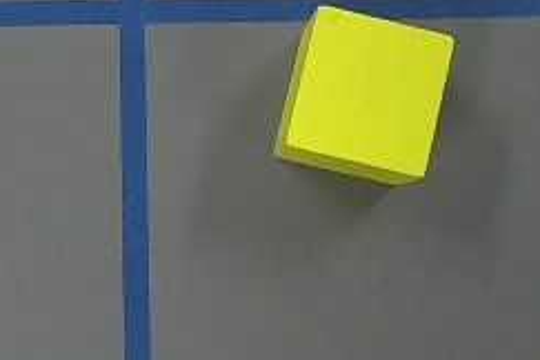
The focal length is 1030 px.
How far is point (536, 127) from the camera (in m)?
0.405
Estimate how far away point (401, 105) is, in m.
0.353
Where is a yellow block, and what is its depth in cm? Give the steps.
Location: (372, 74)
Endpoints: (291, 78), (438, 114)
Size in pixels = sqrt((438 - 291)**2 + (114 - 78)**2) = 151 px
Physical size ~ 5.2 cm
Depth = focal length * physical size / size in pixels = 1030 * 5.2 / 151 = 35.5 cm
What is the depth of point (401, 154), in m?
0.352
